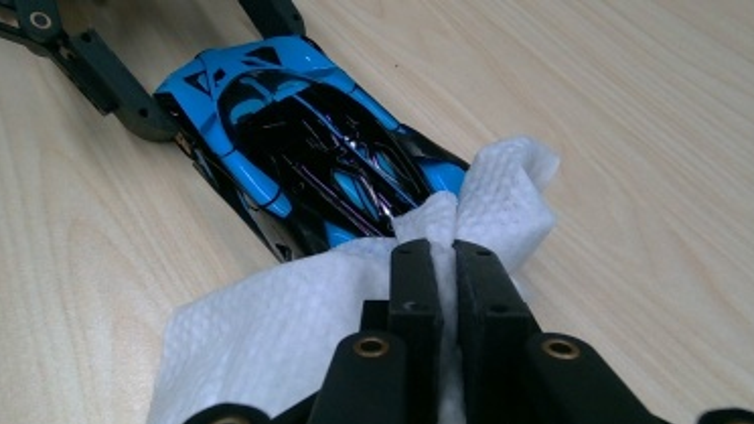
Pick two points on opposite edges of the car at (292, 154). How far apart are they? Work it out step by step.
True size ≈ 6.5 cm
Opposite edges: (234, 207), (363, 90)
Apparent size = sqrt((363 - 234)^2 + (207 - 90)^2) = 174 px
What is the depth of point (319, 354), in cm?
8.9
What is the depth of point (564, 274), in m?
0.161
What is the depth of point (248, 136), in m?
0.149
